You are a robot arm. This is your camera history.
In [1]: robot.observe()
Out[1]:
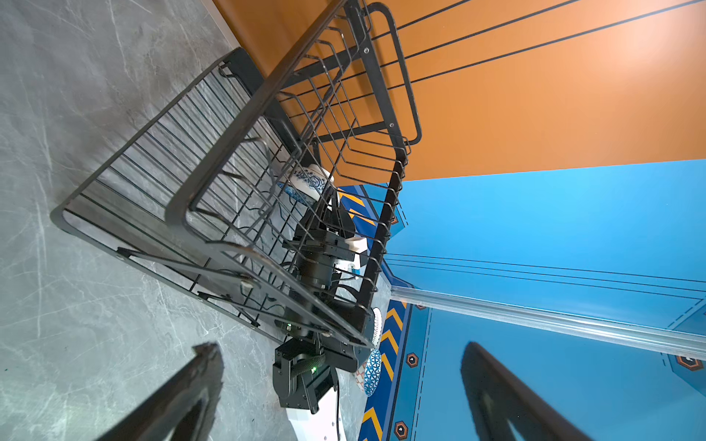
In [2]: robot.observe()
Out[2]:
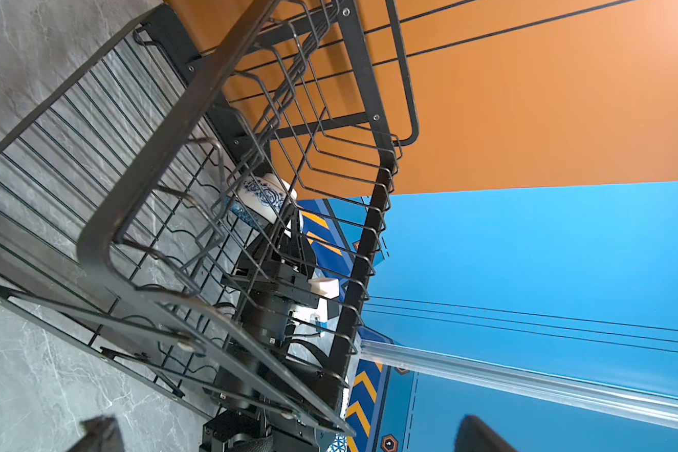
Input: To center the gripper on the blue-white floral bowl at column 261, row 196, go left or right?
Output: Left.
